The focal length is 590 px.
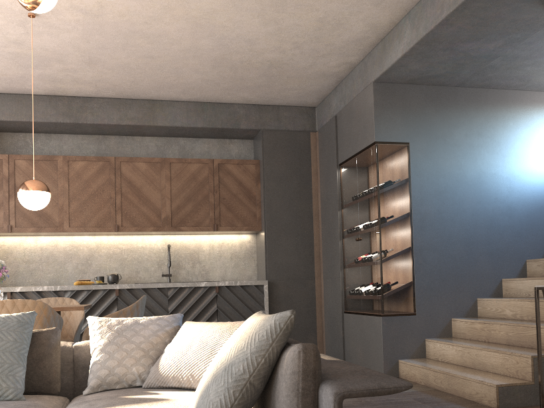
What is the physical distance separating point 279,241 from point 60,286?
2.50m

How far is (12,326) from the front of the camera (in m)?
2.81

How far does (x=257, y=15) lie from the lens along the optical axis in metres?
4.91

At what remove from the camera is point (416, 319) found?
5.38 m

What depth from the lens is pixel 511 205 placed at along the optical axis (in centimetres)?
577

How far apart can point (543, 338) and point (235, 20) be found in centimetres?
346

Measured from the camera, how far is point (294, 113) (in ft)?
23.8

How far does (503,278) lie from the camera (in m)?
5.62

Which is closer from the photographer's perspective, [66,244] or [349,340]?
[349,340]

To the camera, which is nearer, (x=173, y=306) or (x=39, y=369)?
(x=39, y=369)

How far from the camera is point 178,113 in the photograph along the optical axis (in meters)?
6.91

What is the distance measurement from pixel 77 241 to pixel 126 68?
2.20 metres

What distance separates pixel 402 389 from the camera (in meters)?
1.62

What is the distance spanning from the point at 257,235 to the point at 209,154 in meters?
1.19

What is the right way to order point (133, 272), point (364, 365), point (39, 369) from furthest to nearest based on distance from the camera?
point (133, 272), point (364, 365), point (39, 369)

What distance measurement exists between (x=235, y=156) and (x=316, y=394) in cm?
597

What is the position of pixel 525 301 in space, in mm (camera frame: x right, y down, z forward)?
(2131, 819, 4866)

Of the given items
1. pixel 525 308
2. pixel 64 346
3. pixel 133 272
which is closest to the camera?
pixel 64 346

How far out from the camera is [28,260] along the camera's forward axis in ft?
22.2

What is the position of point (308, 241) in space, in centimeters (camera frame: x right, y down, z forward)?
(43, 46, 702)

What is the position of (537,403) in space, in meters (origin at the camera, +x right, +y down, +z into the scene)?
(1.82, 1.36, 3.89)

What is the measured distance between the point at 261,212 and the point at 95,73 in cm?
240

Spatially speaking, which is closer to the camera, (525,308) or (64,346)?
(64,346)
